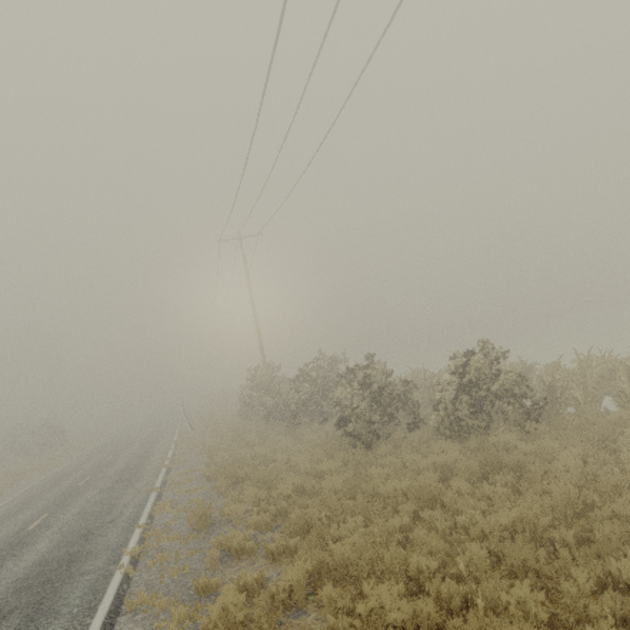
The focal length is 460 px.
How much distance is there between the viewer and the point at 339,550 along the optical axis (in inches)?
285

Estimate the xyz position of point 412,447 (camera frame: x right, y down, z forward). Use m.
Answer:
(2.70, 3.84, 12.90)

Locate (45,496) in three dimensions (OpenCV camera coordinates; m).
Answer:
(-11.17, 7.57, 17.61)

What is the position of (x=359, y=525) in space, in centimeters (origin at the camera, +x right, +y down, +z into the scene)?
(83, 411, 864)

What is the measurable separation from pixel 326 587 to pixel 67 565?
670 cm

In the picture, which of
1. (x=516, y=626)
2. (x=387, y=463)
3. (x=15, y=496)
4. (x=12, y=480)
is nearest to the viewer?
(x=516, y=626)

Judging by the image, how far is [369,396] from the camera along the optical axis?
587 inches

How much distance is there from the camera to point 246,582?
22.5ft

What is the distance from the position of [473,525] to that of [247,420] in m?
21.0

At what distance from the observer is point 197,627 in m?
6.29

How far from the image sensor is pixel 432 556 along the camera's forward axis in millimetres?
7034

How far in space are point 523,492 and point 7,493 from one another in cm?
2485

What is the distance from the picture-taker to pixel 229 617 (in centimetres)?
588

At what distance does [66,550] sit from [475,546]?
936cm

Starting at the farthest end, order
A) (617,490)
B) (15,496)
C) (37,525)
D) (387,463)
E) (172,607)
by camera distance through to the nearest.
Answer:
(15,496)
(37,525)
(387,463)
(617,490)
(172,607)

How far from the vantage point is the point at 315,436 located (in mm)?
17620

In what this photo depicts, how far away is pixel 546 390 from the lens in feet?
45.6

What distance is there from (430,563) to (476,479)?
369 cm

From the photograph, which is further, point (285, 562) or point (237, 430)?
point (237, 430)

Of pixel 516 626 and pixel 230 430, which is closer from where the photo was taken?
pixel 516 626

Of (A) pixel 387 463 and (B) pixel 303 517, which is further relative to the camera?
(A) pixel 387 463

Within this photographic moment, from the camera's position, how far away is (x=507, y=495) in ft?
29.4
